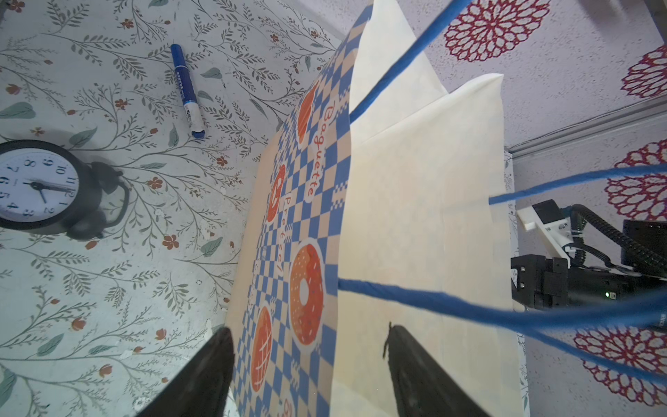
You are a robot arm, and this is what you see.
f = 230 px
How far into the scene is the point at (155, 53), counting from the camera? (Unit: inches) Answer in a sentence.

The camera's distance to the point at (155, 53) comes out to 13.2 inches.

Any idea how far the blue marker near (188, 90) is from the point at (513, 366)? (Unit: inches) Answer in a sentence.

The distance from the blue marker near (188, 90) to the point at (513, 366) is 16.8 inches.

Can you tell how far the blue marker near (188, 90) is from the camera? (Unit: inches) Answer in a sentence.

The scene depth at the blue marker near (188, 90) is 13.0 inches.

Check whether the point at (174, 252) lies at a greater depth than the point at (550, 55). (Y/N)

N.

